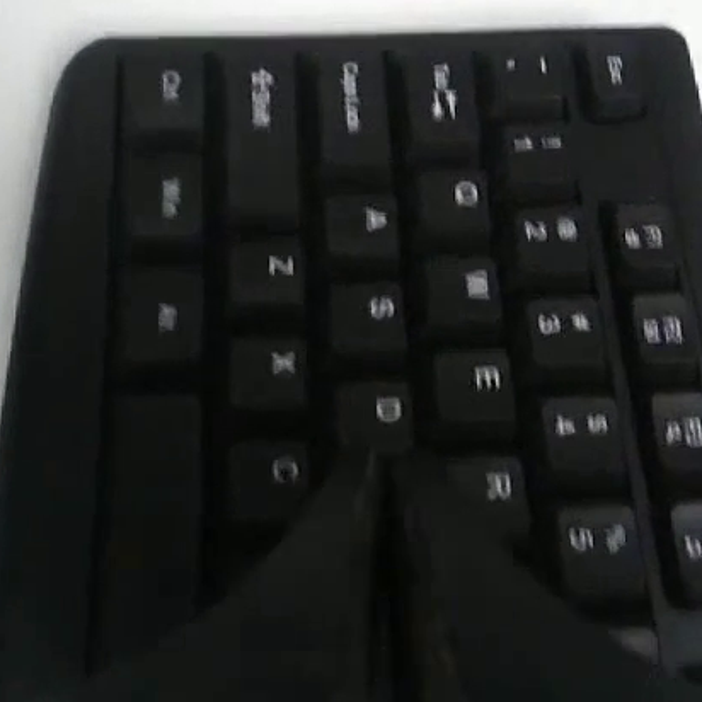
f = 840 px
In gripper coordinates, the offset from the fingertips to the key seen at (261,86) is 2.4 cm left, 5.7 cm up and 7.9 cm forward.
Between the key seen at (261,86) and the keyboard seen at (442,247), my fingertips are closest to the keyboard.
